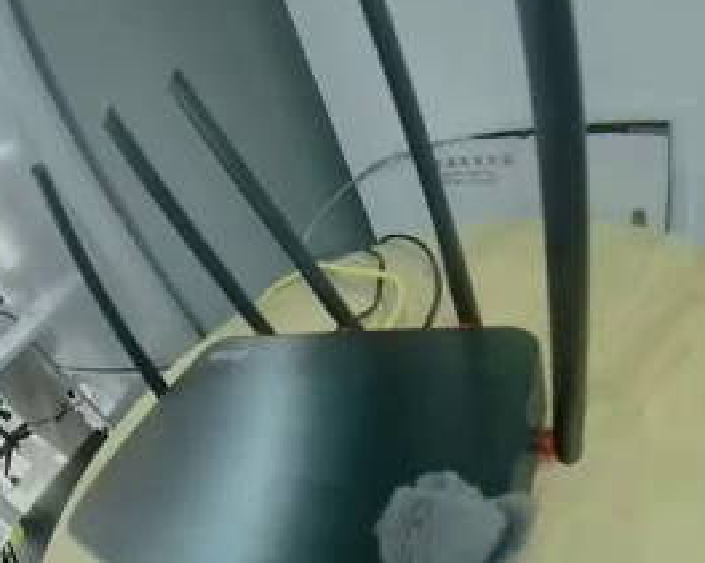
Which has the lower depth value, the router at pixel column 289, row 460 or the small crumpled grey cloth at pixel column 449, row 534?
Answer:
small crumpled grey cloth
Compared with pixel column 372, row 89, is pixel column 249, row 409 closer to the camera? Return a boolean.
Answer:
true
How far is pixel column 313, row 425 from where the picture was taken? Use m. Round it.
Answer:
0.19
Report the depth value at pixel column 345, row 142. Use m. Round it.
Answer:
0.58
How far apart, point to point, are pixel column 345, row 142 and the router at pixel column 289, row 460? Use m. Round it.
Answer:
0.49
